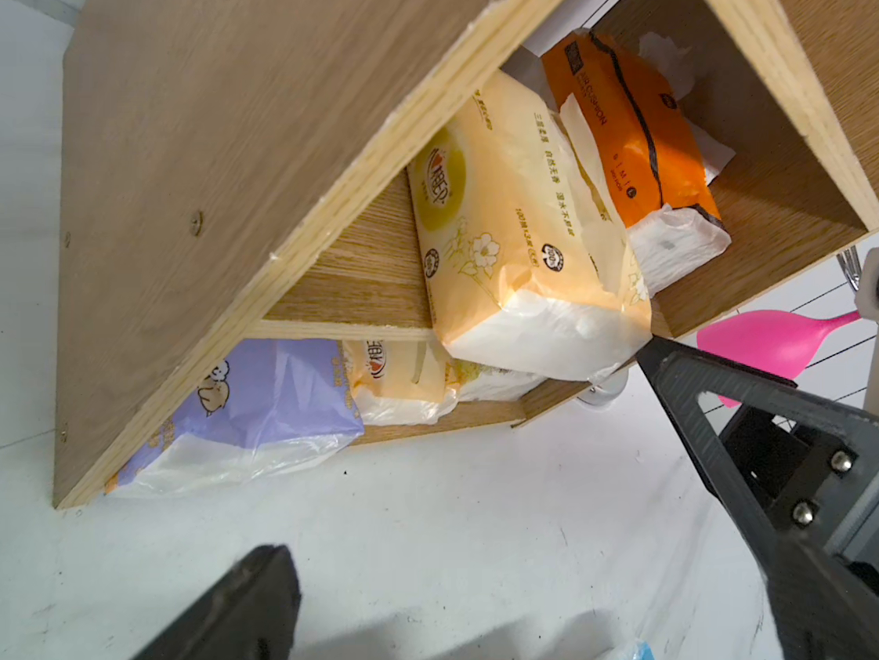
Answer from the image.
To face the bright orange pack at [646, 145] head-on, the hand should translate 0.08 metres right and 0.00 metres up.
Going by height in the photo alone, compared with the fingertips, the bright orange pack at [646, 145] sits higher.
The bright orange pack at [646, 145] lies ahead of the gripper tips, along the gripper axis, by 0.25 metres.
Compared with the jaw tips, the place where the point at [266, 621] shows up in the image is lower.
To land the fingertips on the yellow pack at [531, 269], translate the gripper 0.01 metres right, 0.01 metres up and 0.10 metres forward.
